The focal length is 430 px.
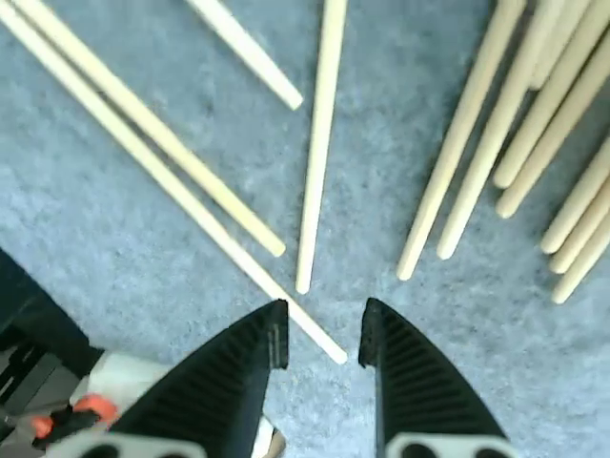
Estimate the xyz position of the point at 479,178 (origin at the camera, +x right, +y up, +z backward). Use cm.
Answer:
(4.8, 1.5, -12.5)

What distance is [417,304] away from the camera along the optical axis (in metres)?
0.169

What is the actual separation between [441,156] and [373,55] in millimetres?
34

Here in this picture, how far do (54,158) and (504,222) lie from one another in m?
0.156

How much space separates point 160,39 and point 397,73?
2.64 inches

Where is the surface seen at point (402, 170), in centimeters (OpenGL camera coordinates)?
(2.7, 1.9, -13.4)

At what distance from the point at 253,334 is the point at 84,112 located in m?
0.093

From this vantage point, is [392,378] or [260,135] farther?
[260,135]

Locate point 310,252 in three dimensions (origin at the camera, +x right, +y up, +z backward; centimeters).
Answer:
(-0.2, -0.8, -15.7)

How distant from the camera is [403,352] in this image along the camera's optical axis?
0.102 m

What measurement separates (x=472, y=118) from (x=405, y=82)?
2.1 cm

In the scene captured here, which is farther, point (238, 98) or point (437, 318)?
point (437, 318)

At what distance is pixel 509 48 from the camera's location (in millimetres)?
108

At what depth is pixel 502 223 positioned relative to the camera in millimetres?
140

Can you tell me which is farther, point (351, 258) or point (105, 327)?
point (105, 327)

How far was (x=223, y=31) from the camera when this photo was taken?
4.52 inches

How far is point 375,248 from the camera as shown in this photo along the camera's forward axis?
155 millimetres

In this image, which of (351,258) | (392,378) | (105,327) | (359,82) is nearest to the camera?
(392,378)

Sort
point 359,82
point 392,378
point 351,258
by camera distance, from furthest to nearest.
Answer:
point 351,258 → point 359,82 → point 392,378

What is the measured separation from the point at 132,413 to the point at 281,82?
9.0 centimetres

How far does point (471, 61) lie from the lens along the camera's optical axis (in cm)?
11.1

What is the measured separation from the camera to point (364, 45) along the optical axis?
0.113 metres

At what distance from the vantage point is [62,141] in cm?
14.8
